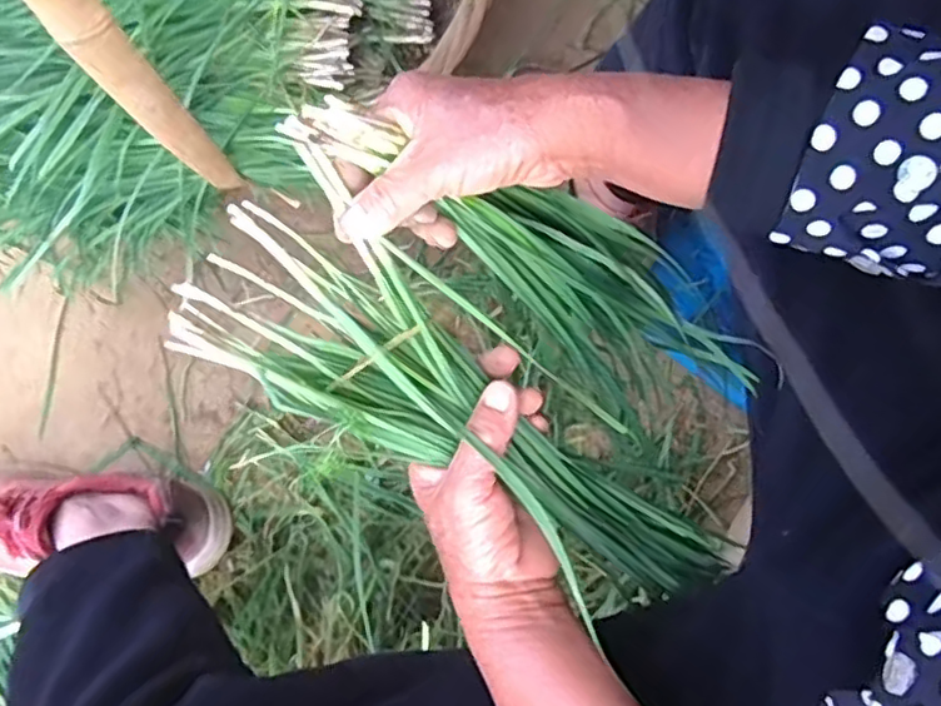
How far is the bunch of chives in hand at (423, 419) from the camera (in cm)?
40.3
